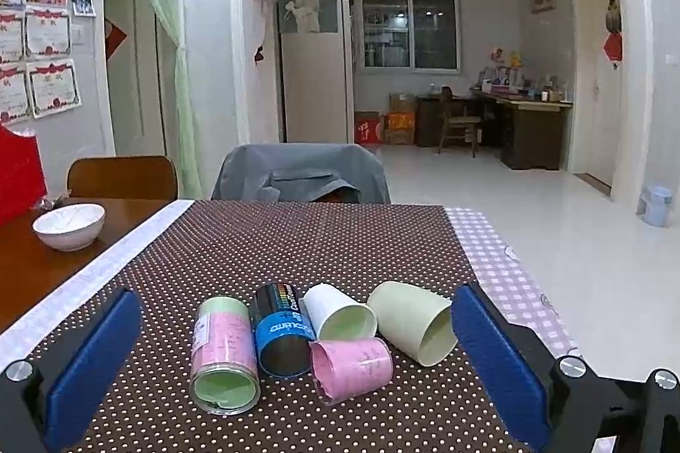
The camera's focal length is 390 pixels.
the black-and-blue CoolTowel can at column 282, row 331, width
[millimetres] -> 60 millimetres.
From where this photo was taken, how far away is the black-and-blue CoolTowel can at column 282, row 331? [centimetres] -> 37.9 centimetres.
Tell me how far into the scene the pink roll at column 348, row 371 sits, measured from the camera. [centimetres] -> 32.9 centimetres.
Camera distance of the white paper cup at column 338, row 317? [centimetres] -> 40.7 centimetres.
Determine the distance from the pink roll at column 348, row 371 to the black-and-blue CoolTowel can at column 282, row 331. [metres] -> 0.084 metres.
